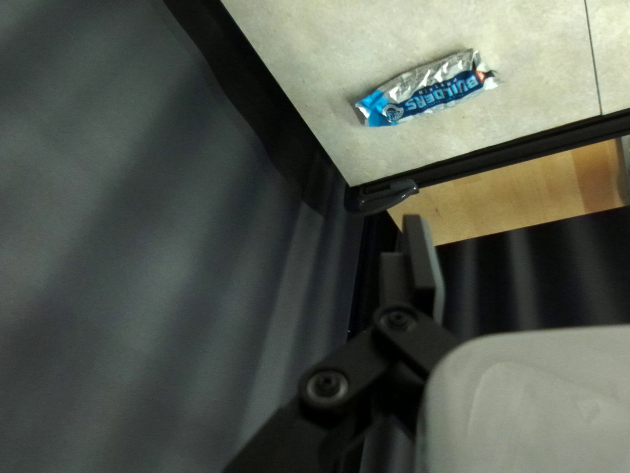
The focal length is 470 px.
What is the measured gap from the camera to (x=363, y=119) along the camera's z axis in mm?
535

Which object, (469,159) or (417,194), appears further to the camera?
(417,194)

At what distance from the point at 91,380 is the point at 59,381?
3.1cm

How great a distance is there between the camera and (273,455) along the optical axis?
8.7 cm

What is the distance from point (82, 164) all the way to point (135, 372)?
0.202 meters

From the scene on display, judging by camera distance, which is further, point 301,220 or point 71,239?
point 301,220

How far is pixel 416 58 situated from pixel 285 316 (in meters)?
0.433

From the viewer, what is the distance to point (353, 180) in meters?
0.615

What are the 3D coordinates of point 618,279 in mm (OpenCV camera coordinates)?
(473, 66, 696)

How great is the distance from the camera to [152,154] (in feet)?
1.723

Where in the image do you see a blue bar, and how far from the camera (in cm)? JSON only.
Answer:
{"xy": [426, 89], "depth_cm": 46.4}

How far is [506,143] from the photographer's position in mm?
519

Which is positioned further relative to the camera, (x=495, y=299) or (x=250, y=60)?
(x=495, y=299)

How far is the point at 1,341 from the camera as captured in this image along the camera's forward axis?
0.369 m

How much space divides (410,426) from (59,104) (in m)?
0.432

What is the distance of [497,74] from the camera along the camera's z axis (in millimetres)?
459

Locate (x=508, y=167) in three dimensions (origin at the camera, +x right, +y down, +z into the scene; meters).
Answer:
(0.232, -0.083, 0.548)

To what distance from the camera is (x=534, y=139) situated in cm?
50.1
